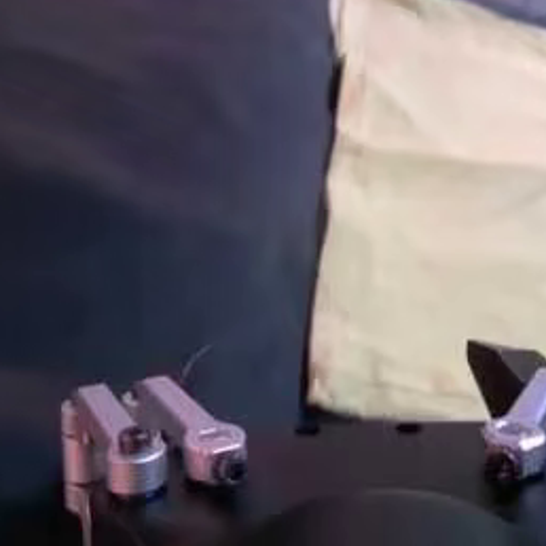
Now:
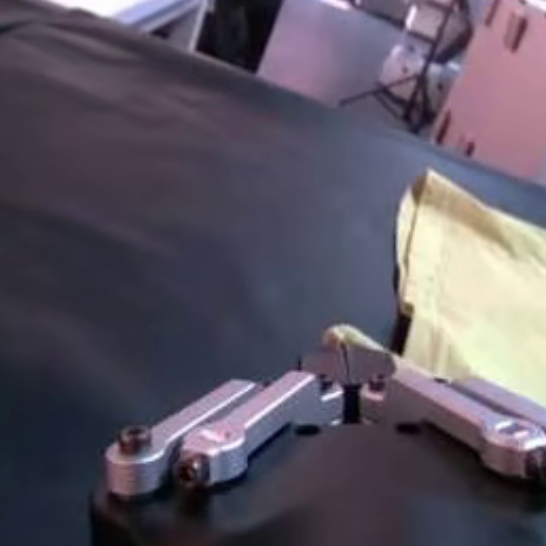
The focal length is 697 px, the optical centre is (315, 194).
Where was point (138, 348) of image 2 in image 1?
[131, 152]
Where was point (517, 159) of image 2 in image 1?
out of view
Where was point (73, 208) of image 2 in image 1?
[60, 46]
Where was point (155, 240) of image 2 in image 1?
[134, 68]
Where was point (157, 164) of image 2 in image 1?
[128, 2]
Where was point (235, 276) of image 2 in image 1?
[206, 93]
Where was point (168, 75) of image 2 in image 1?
out of view
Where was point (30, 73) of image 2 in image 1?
out of view
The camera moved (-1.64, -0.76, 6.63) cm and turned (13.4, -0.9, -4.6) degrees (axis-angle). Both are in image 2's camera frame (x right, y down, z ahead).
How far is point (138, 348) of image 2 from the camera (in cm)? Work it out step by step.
In image 1: (131, 152)
Lens distortion: small
Corrected for the turn = (131, 152) rotated by (-13.4, 0.9, 4.6) degrees = (138, 302)
Shift in y = 302 − 348 = -46 px
Pixels from centre = 302 − 194 = 108 px
Depth = (focal length × move down − pixels from centre × move ahead) / shift = (697 × (-0.76) − 108 × 6.63) / (-46) = (-529.72 − 716.04) / (-46) = -1245.76 / (-46) = 27.1 cm
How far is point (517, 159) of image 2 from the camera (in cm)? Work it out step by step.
In image 1: out of view, so can't triangulate
Estimated depth ≈ 138.7 cm
